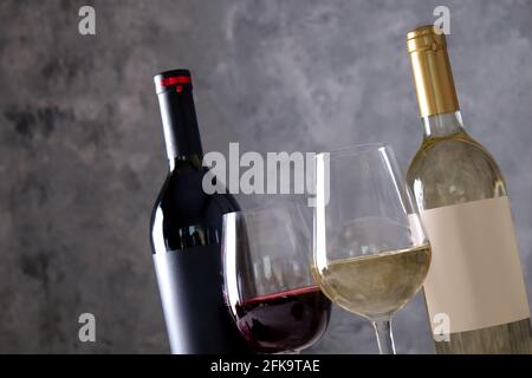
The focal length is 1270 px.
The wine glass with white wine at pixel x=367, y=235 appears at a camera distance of 92 cm.
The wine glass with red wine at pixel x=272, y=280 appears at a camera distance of 99 cm.
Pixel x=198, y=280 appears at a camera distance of 103 cm.
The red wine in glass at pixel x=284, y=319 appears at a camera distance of 99 cm.
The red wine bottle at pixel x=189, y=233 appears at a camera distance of 108 cm.
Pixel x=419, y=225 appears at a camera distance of 93 cm.
